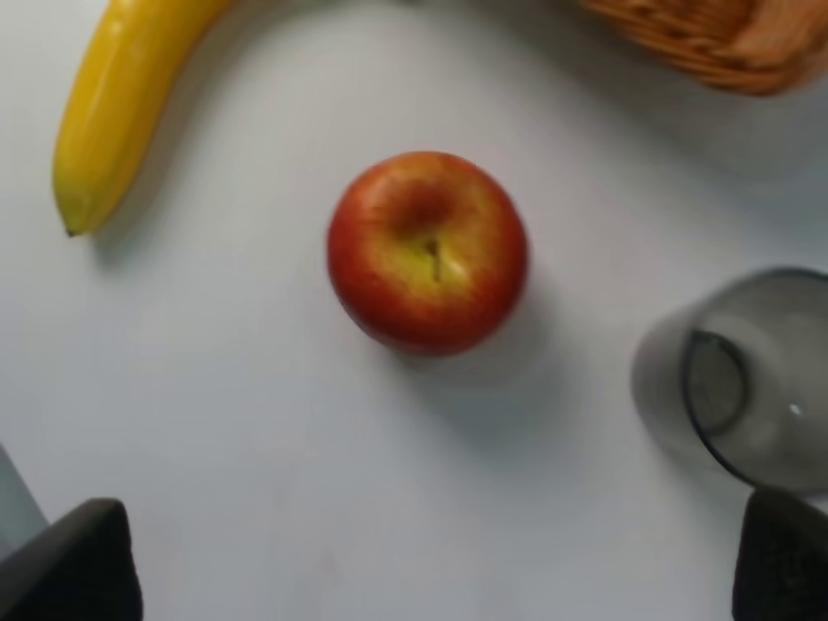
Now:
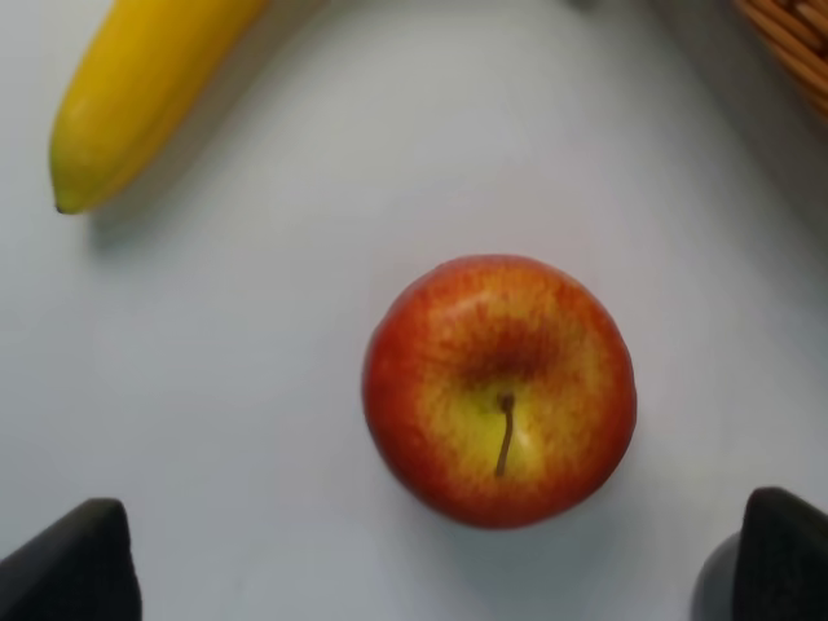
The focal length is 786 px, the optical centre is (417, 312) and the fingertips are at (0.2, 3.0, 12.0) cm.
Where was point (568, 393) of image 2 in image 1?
[471, 222]
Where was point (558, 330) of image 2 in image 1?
[449, 181]
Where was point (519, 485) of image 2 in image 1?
[458, 297]
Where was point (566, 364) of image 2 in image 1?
[462, 202]
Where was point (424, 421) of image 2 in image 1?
[376, 266]
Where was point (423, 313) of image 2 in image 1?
[354, 196]
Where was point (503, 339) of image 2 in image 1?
[413, 195]
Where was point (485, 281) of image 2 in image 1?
[391, 164]
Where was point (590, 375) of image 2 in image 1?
[481, 205]
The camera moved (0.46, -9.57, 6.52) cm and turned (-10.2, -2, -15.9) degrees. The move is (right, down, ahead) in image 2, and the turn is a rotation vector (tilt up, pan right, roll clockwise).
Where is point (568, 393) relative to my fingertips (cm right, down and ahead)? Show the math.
Same point in image 1: (471, 222)
Lens distortion: small
With the camera's turn undone = (471, 222) rotated by (10.2, 2, 15.9) degrees = (544, 100)
Shift in y = 100 - 393 = -293 px
Pixels from centre = 100 - 312 = -212 px
Depth = (focal length · move down - pixels from centre · move ahead) / shift = (786 · (-9.57) - (-212) · 6.52) / (-293) = (-7522.02 - (-1382.24)) / (-293) = -6139.78 / (-293) = 21.0 cm
Right of the camera = (x - centre x) · depth / focal length = (568 - 417) · 21.0 / 786 = 4.0 cm
Down from the camera = (y - centre y) · depth / focal length = (393 - 312) · 21.0 / 786 = 2.2 cm
Offset = (right, down, depth) - fingertips = (4.0, 2.2, 21.0) - (0.2, 3.0, 12.0) = (3.8, -0.8, 9.0) cm
Would the fingertips close on that exact spot? no
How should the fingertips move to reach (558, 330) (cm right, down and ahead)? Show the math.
Same point in image 1: (449, 181)
Lens distortion: small
With the camera's turn undone = (449, 181) rotated by (10.2, 2, 15.9) degrees = (535, 51)
Shift in y = 51 - 330 = -279 px
Pixels from centre = 51 - 312 = -261 px
Depth = (focal length · move down - pixels from centre · move ahead) / shift = (786 · (-9.57) - (-261) · 6.52) / (-279) = (-7522.02 - (-1701.72)) / (-279) = -5820.3 / (-279) = 20.9 cm
Right of the camera = (x - centre x) · depth / focal length = (558 - 417) · 20.9 / 786 = 3.7 cm
Down from the camera = (y - centre y) · depth / focal length = (330 - 312) · 20.9 / 786 = 0.5 cm
Offset = (right, down, depth) - fingertips = (3.7, 0.5, 20.9) - (0.2, 3.0, 12.0) = (3.5, -2.5, 8.9) cm
Would the fingertips close on that exact spot? no
